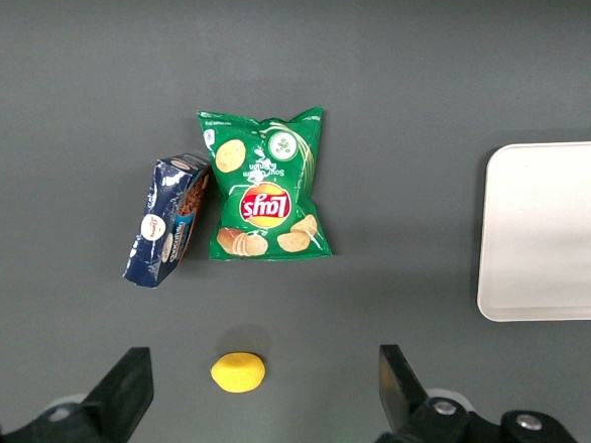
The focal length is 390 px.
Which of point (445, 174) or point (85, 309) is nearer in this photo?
point (445, 174)

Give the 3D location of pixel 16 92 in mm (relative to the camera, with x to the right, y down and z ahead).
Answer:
(-369, -171, 511)

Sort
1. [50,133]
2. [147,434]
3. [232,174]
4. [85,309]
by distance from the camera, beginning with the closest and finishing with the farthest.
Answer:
[232,174]
[50,133]
[85,309]
[147,434]

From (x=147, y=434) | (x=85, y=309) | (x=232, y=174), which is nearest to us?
(x=232, y=174)

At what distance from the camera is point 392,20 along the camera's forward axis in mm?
496

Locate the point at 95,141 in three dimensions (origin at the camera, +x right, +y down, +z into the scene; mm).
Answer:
(-272, -108, 526)

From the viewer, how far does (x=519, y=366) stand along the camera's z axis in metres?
0.615

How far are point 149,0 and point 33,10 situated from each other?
0.147m

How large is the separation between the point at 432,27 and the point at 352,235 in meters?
0.289

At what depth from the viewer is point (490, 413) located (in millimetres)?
659

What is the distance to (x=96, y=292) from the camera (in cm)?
57.8

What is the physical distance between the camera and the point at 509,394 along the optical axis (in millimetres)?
627

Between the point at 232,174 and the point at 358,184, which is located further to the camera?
the point at 358,184

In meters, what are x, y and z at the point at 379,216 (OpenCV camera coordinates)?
(0.119, -0.007, 0.555)

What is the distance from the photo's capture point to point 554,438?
9.0 cm

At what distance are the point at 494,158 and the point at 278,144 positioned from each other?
0.295 metres

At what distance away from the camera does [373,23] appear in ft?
1.629

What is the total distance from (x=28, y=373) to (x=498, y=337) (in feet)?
2.420

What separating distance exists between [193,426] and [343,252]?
381 mm

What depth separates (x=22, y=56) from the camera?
19.72 inches

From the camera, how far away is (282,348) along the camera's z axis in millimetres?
602

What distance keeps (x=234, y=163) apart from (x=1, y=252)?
0.379 metres
